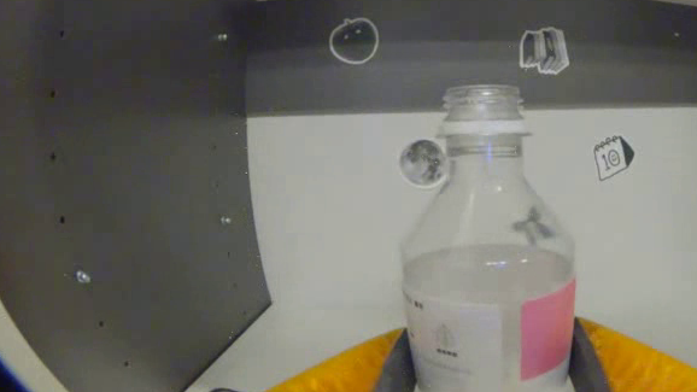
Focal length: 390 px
Relative to the camera, the spot at pixel <472, 292> sits at a depth of 11.2 centimetres.
Measured from the camera, the spot at pixel <224, 74> is 32.1 centimetres away.
From the viewpoint of this photo, the spot at pixel <461, 158> is 12.6 centimetres away.
Relative to the camera, the spot at pixel <634, 298> sits at a depth of 32.6 centimetres.
The camera sees the spot at pixel <286, 87> at a depth of 35.8 centimetres.
As the crow flies, the spot at pixel <461, 158> to the spot at pixel <224, 74> is 26.9 centimetres.
